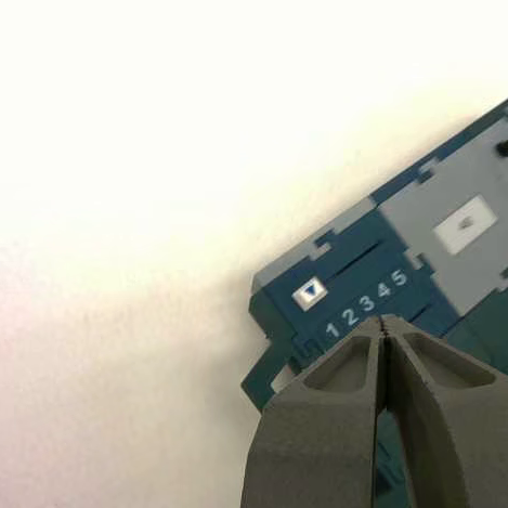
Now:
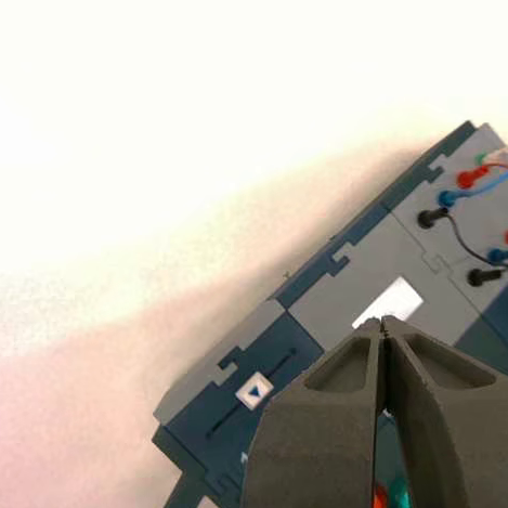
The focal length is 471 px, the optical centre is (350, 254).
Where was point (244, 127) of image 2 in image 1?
[337, 78]
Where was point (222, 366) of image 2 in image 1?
[318, 244]
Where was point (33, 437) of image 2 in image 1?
[129, 314]
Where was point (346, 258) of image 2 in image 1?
[431, 171]
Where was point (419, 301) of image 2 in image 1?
[494, 220]
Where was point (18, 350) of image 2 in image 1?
[127, 236]
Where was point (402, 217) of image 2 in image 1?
[482, 144]
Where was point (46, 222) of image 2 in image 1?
[164, 133]
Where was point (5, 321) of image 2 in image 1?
[120, 210]
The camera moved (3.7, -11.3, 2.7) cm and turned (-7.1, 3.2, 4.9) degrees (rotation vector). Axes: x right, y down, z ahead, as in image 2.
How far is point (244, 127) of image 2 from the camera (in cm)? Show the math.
Match in image 1: (337, 78)
Lens distortion: small
Corrected for the turn = (337, 78) rotated by (7.1, -3.2, -4.9) degrees = (291, 10)
Parallax in y = 10 - 127 = -117 px
Pixels from centre = 10 - 254 = -244 px
Depth = (focal length · move down - pixels from centre · move ahead) / parallax = (471 · (-11.3) - (-244) · 2.7) / (-117) = (-5322.3 - (-658.8)) / (-117) = -4663.5 / (-117) = 39.9 cm
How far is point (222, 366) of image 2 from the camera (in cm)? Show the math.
Match in image 1: (318, 244)
Lens distortion: small
Corrected for the turn = (318, 244) rotated by (7.1, -3.2, -4.9) degrees = (288, 189)
Parallax in y = 189 - 366 = -177 px
Pixels from centre = 189 - 254 = -65 px
Depth = (focal length · move down - pixels from centre · move ahead) / parallax = (471 · (-11.3) - (-65) · 2.7) / (-177) = (-5322.3 - (-175.5)) / (-177) = -5146.8 / (-177) = 29.1 cm
